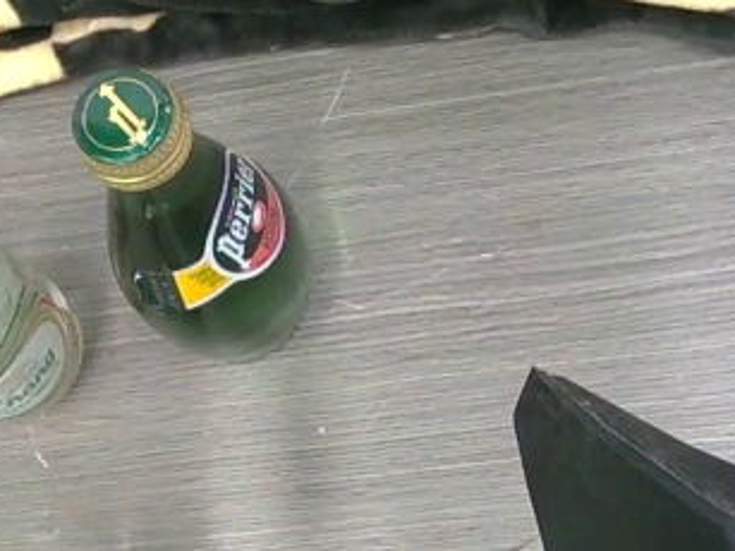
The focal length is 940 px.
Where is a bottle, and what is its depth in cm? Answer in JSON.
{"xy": [209, 255], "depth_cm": 27.7}
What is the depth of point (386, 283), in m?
0.395
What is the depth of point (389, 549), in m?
0.370
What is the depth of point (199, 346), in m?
0.335
